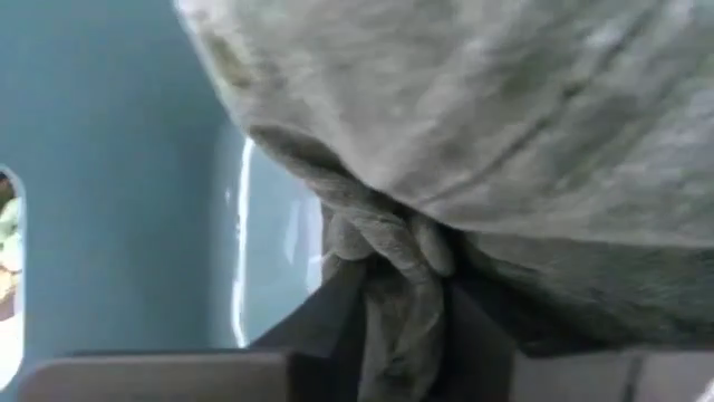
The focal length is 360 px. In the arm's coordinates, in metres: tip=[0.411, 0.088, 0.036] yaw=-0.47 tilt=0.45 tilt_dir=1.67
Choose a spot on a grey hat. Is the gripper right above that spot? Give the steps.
Grey hat: pixel (470, 123)
Going straight down, the gripper lands at: (393, 268)
Error right in the picture ≈ 0.021 m
Error up in the picture ≈ 0.030 m
Picture right, in the arm's axes = (cos(yaw), sin(yaw)) = (cos(-0.47), sin(-0.47)) = (0.892, -0.453)
Picture up, in the arm's axes = (-sin(yaw), cos(yaw)) = (0.453, 0.892)
Move = error right × picture right + error up × picture up = 0.021 × (0.892, -0.453) + 0.030 × (0.453, 0.892) = (0.032, 0.017) m
Goal = tip + move = (0.411, 0.088) + (0.032, 0.017) = (0.443, 0.105) m
Distance to move = √(0.032² + 0.017²) = 0.036 m
Lined up (within 0.02 m)? 0.036 ≥ 0.02, so no
